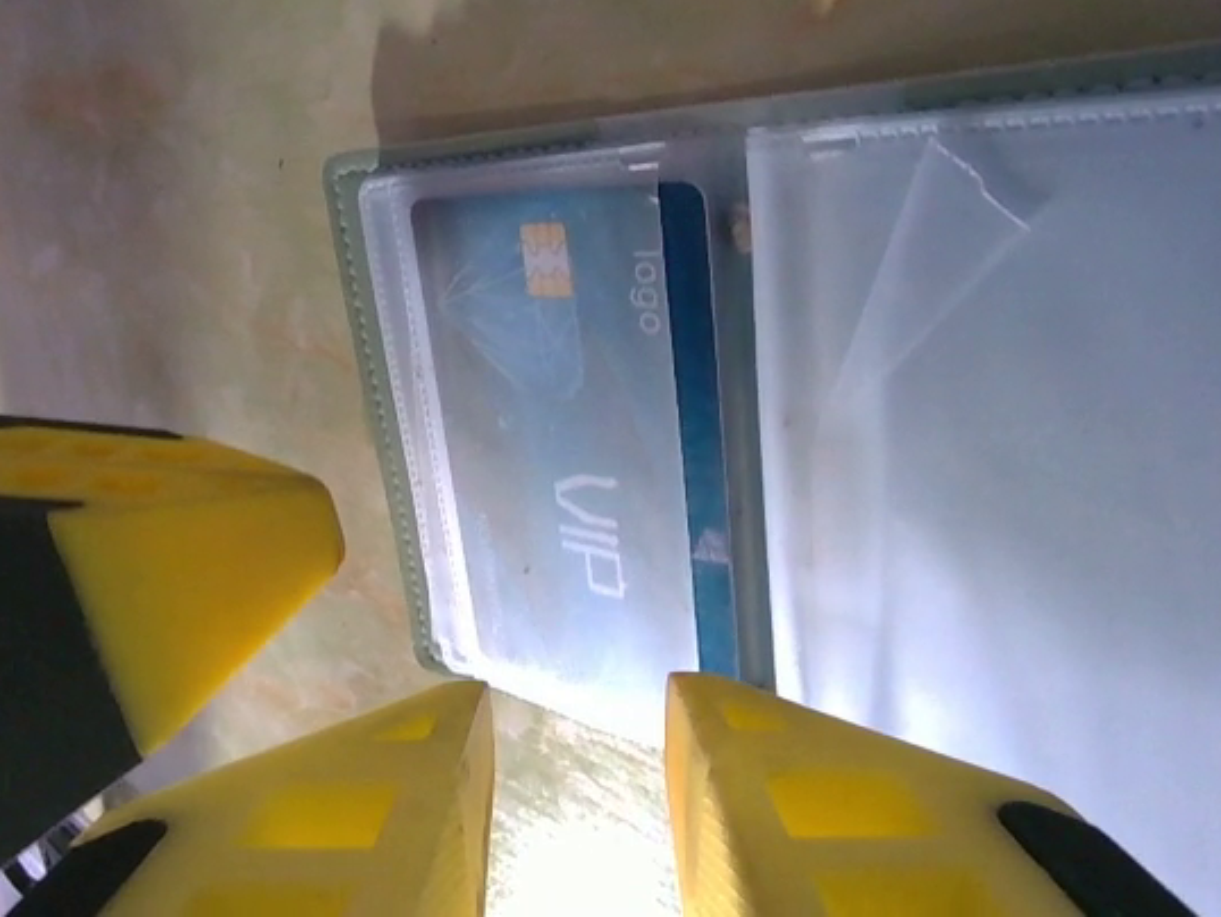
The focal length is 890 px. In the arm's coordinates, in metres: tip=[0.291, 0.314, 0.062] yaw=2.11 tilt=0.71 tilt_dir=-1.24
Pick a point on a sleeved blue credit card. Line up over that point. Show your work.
Sleeved blue credit card: pixel (568, 443)
Going straight down, the gripper lands at: (759, 572)
Error right in the image: about -0.032 m
Error up in the image: about 0.012 m
Image right, in the arm's axes = (cos(yaw), sin(yaw)) = (cos(2.11), sin(2.11)) = (-0.513, 0.858)
Image up, in the arm's axes = (-sin(yaw), cos(yaw)) = (-0.858, -0.513)
Move = error right * image right + error up * image up = -0.032 * (-0.513, 0.858) + 0.012 * (-0.858, -0.513) = (0.006, -0.034) m
Goal = tip + move = (0.291, 0.314) + (0.006, -0.034) = (0.297, 0.280) m
Length of the move = sqrt(0.006^2 + (-0.034)^2) = 0.035 m
Already lined up (within 0.02 m)? 0.035 >= 0.02, so no
